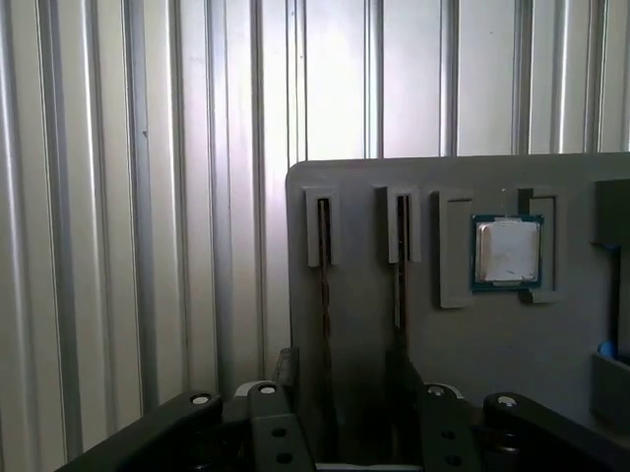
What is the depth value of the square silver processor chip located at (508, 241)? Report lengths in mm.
approx. 188 mm
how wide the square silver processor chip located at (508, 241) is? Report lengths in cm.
approx. 3.2 cm
